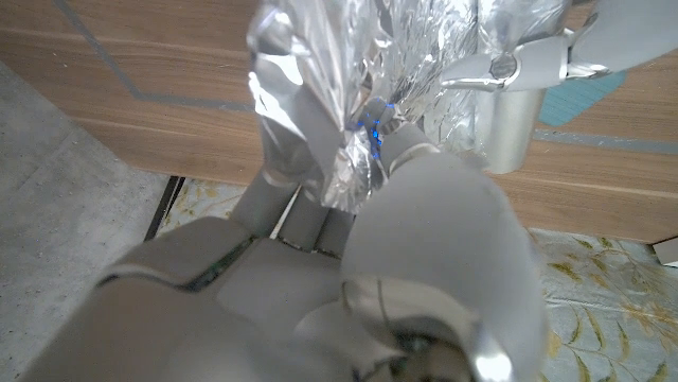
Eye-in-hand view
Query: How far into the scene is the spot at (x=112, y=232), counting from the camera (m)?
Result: 0.620 metres
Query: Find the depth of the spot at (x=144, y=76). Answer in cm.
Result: 38.1 centimetres
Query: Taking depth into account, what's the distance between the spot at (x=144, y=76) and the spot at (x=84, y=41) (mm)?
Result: 76 millimetres
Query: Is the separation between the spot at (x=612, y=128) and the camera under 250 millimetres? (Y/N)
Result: N
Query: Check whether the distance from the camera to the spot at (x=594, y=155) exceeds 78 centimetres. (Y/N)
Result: N
